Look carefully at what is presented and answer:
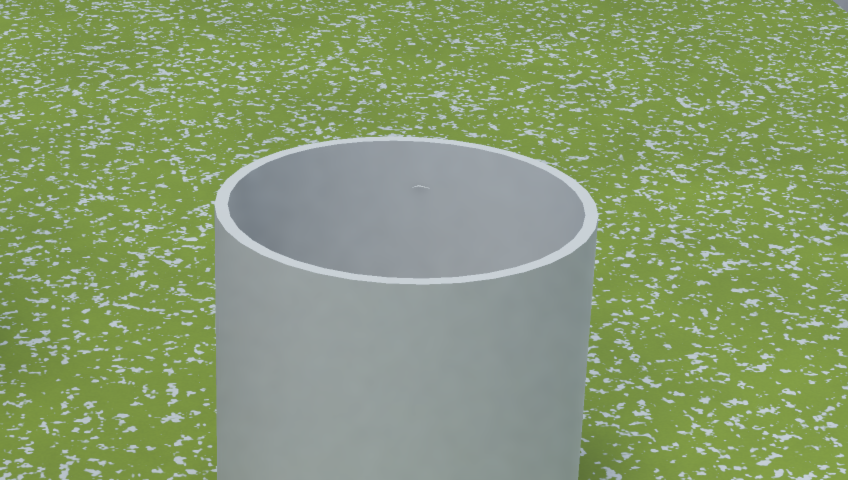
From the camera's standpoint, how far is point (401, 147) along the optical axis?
1.587ft

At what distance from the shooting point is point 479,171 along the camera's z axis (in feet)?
1.58

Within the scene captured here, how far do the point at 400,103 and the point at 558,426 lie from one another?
0.34m

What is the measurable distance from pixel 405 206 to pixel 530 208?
0.113ft

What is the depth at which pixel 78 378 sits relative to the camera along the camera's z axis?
53.8 cm

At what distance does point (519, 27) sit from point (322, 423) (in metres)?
0.46

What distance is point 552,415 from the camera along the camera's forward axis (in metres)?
0.44

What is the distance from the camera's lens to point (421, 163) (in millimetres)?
485

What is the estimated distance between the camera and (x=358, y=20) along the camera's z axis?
85.9 centimetres

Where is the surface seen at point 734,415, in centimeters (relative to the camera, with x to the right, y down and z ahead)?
(8.6, 4.9, 53.2)

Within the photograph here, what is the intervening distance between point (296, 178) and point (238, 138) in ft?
0.81

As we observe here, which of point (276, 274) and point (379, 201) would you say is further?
point (379, 201)

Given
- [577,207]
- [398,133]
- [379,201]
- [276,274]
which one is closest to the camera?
[276,274]

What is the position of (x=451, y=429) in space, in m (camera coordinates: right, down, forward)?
(0.006, 0.042, 0.420)

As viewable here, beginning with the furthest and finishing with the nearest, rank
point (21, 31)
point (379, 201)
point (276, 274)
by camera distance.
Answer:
1. point (21, 31)
2. point (379, 201)
3. point (276, 274)

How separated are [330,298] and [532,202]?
0.08 m

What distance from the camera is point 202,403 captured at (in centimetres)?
52.8

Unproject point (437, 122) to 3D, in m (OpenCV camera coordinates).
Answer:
(0.005, -0.045, 0.741)

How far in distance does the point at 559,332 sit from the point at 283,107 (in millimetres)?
341

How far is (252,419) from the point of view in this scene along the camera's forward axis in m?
0.43

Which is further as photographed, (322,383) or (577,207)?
(577,207)

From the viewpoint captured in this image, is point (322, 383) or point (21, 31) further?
point (21, 31)

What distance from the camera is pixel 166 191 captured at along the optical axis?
667 millimetres
